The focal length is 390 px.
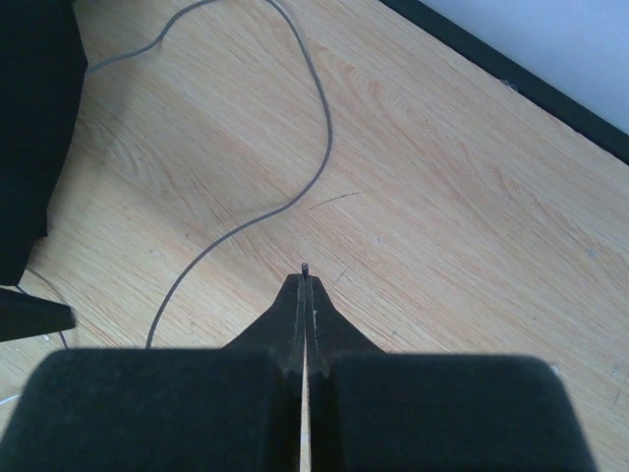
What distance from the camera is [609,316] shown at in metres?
0.30

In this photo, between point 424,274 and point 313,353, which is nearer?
point 313,353

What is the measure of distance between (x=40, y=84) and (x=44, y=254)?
0.13 m

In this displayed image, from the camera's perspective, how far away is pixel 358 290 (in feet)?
0.99

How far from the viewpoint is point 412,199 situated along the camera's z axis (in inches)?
12.20

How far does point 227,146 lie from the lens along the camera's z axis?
316mm

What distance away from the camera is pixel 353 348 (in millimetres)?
80

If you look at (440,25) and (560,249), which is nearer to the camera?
(560,249)

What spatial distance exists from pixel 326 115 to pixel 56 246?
24.1cm

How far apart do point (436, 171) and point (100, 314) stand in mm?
289

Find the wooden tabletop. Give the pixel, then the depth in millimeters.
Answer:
(472,226), 307 millimeters

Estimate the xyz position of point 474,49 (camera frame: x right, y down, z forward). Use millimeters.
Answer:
(138, -166, 336)

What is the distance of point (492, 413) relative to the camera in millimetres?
31

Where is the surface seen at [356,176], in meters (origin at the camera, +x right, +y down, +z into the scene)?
(0.032, -0.050, 0.312)

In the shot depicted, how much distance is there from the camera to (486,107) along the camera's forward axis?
0.32m

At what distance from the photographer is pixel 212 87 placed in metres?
0.32

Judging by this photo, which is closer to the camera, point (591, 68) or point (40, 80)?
point (40, 80)

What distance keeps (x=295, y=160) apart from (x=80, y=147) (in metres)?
0.18
